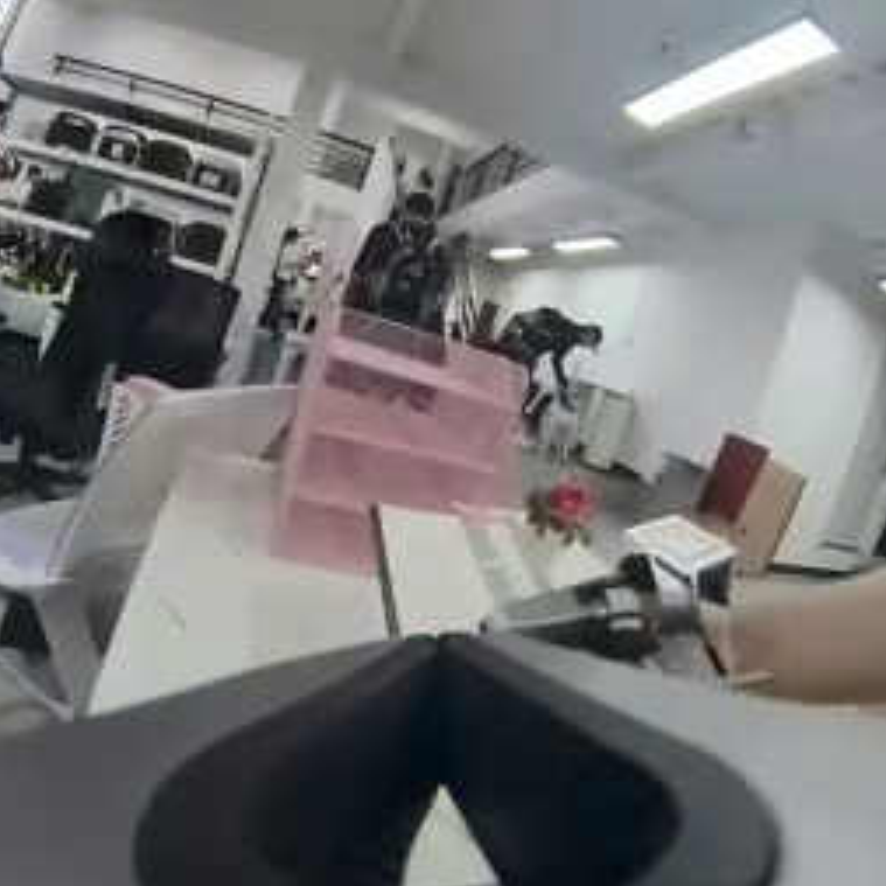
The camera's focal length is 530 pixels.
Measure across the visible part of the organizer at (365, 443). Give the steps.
Actual size: about 28.2 cm
Edges: (291, 426), (515, 482)
Apparent size = sqrt((515 - 291)^2 + (482 - 426)^2) = 231 px
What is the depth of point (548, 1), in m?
2.335
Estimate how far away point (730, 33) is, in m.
2.053
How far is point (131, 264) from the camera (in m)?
1.503
